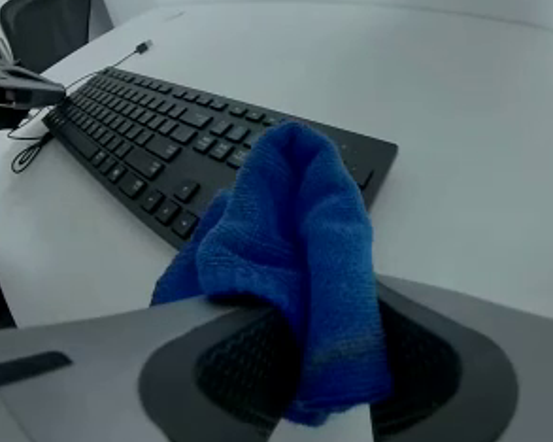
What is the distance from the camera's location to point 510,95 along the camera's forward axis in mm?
190

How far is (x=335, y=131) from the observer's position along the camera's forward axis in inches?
7.81

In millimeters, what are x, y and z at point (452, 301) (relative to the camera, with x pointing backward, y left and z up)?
(-79, -51, -27)

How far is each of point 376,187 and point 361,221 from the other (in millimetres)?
82

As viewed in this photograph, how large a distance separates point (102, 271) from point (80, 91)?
29.5 centimetres

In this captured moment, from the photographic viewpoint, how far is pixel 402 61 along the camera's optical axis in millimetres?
254

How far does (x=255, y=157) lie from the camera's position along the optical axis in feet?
0.350

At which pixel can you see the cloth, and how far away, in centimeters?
(295, 252), 10.0 centimeters

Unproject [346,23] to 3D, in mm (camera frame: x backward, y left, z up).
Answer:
(-332, -93, 280)

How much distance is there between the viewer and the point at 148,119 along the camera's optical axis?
26.4cm

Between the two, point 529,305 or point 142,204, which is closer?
point 529,305

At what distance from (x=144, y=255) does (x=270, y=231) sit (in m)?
0.142

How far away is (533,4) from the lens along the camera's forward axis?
21.0cm

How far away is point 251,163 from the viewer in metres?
0.107

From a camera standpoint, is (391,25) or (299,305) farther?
(391,25)

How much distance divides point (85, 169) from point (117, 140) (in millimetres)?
43

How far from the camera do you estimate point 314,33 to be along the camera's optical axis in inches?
13.21

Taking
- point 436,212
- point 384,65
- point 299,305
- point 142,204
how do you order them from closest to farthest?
point 299,305, point 436,212, point 142,204, point 384,65
